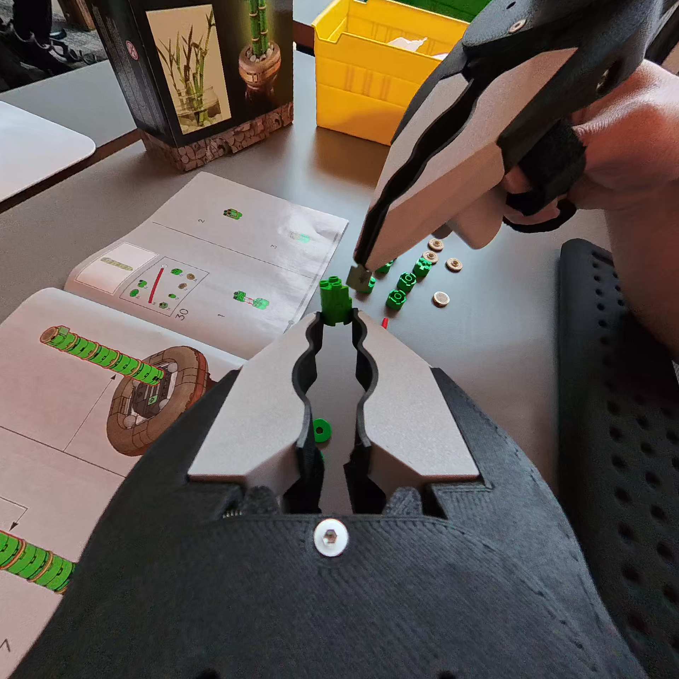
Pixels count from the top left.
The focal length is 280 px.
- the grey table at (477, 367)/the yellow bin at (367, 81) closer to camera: grey table
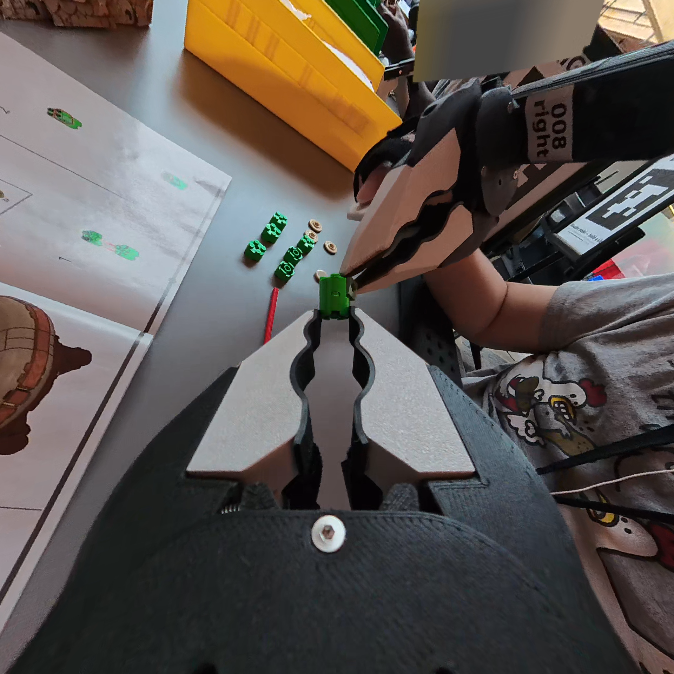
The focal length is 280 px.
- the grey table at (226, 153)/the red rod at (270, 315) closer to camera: red rod
